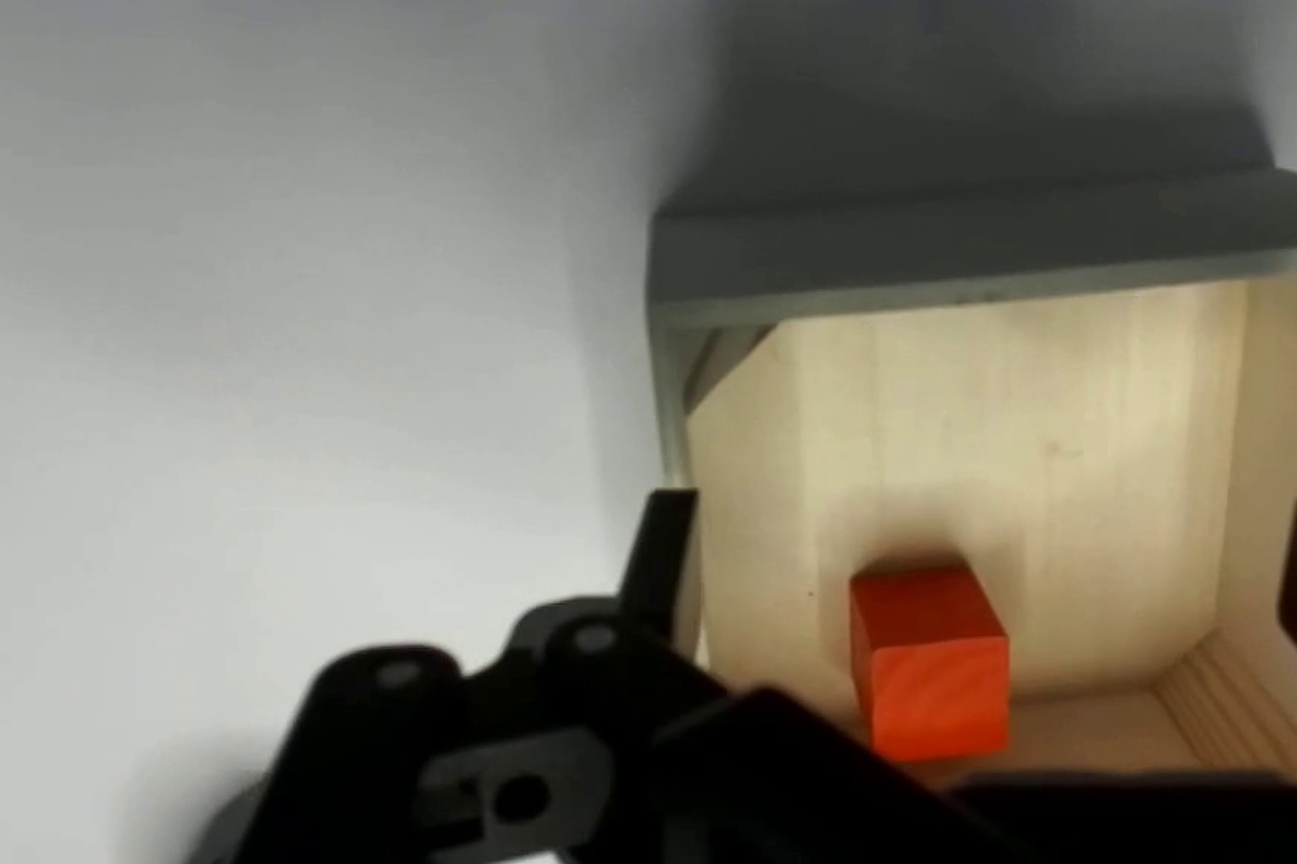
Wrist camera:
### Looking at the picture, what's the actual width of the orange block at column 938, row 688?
3.4 centimeters

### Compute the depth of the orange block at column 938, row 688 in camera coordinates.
23.6 centimeters

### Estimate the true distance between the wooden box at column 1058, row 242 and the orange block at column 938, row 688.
10.3 centimeters

